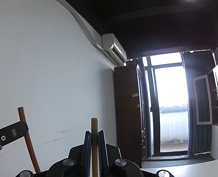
The surface at (x=107, y=76) is at a depth of 7.0 feet.
The distance from the camera to the surface at (x=29, y=86) is 2.6 feet.
The white table at (x=197, y=171) is at a depth of 1.8 feet.
Between the surface at (x=72, y=124) and the surface at (x=156, y=76), the one more in the foreground is the surface at (x=72, y=124).
Straight-line distance, the white table at (x=197, y=171) to the surface at (x=29, y=86): 3.8 feet.
